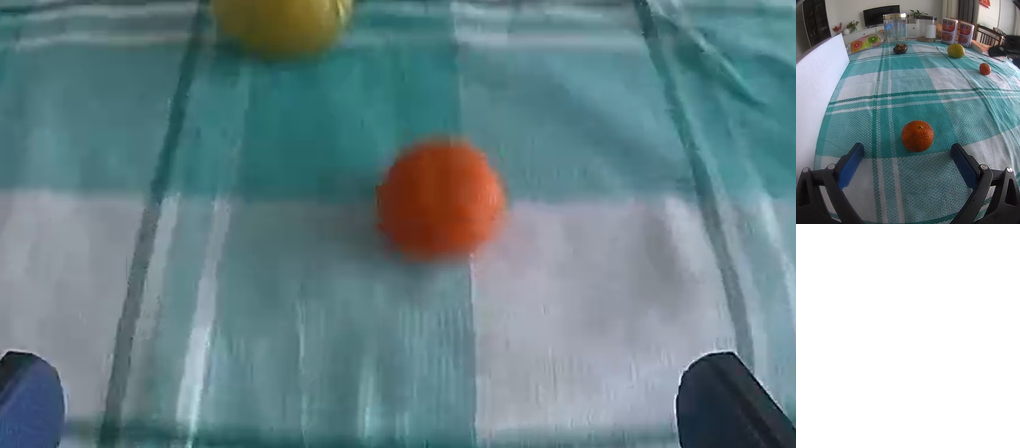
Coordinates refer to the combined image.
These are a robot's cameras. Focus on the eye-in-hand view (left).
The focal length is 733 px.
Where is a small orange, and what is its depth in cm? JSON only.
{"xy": [439, 198], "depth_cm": 19.7}
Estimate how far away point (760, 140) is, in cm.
23.5
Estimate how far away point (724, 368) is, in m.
0.096
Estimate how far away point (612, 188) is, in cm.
22.5
